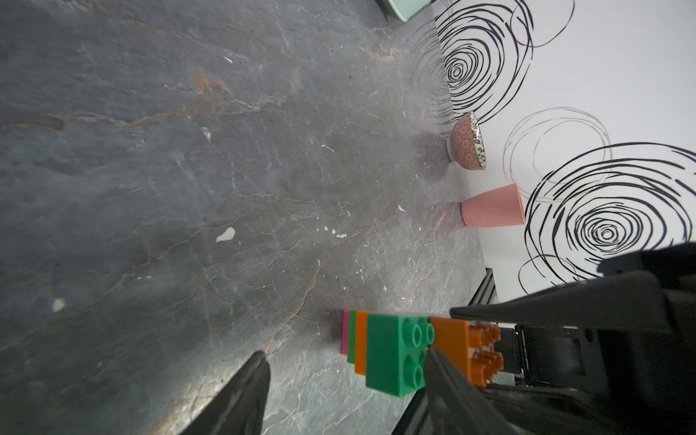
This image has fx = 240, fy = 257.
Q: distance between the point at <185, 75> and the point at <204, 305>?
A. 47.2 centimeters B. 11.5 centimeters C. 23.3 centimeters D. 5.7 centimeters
B
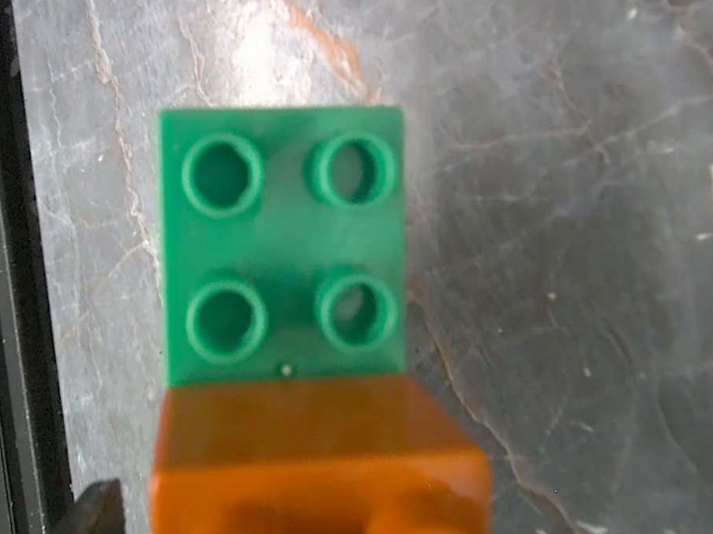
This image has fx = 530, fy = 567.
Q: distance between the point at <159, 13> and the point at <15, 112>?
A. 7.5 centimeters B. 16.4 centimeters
A
